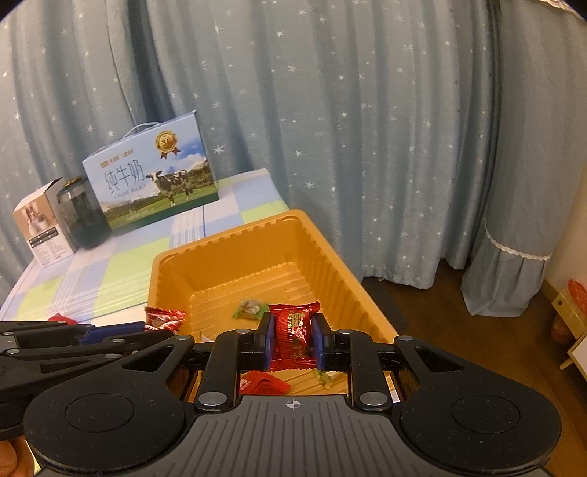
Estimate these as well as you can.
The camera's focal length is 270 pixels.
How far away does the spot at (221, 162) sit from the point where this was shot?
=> Approx. 74.3 cm.
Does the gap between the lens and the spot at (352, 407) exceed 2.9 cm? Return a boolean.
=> True
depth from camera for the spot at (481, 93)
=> Approx. 73.8 cm.
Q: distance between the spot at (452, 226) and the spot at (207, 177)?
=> Approx. 112.9 cm.
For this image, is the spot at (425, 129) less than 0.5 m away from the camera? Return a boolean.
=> False
